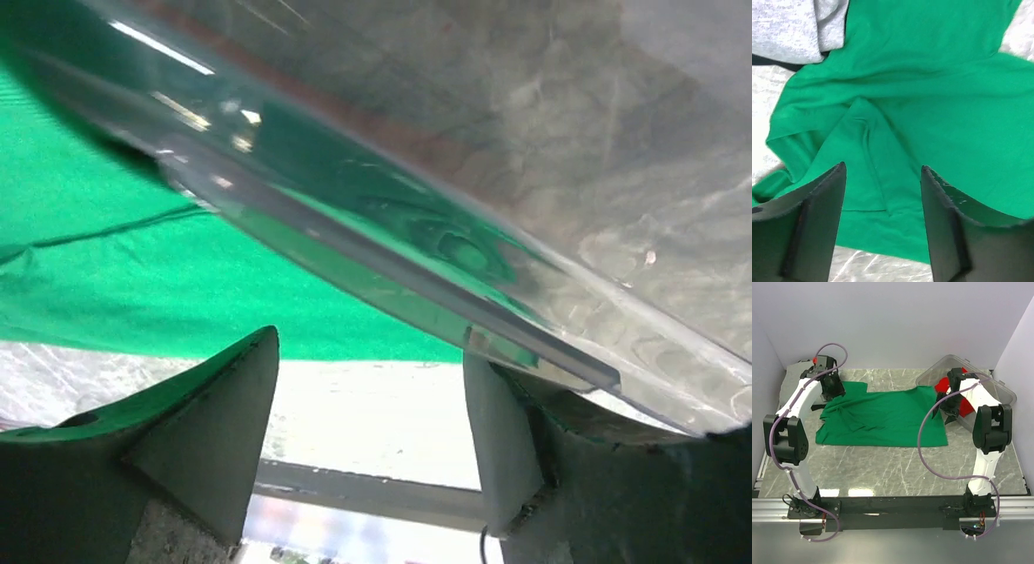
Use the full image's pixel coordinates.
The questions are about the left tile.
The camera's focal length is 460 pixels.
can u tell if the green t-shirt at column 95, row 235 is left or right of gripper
left
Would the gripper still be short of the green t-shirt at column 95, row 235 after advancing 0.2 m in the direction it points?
no
